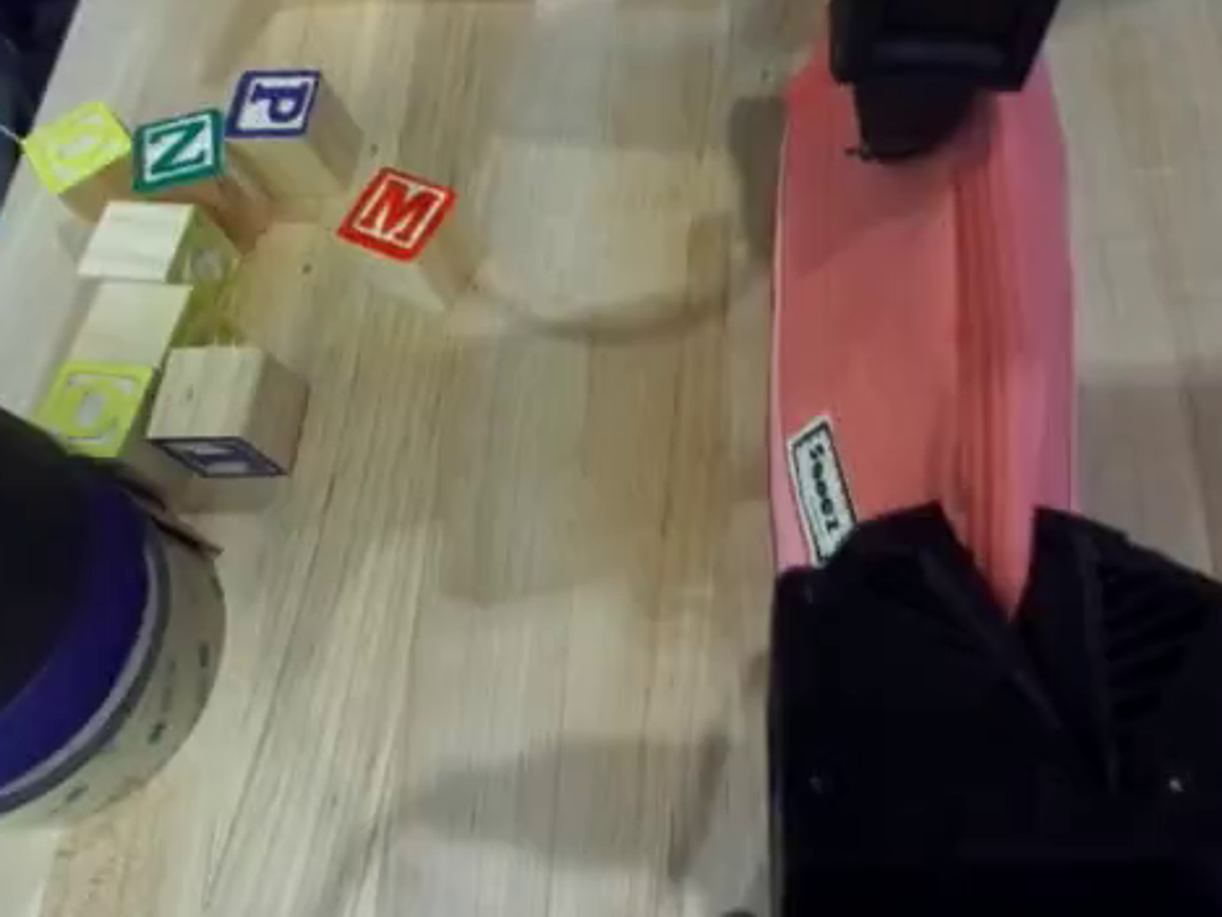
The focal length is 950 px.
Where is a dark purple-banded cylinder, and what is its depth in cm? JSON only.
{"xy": [24, 654], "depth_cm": 22.0}
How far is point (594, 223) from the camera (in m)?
0.329
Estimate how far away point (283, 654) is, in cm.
27.6
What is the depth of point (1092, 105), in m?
0.335
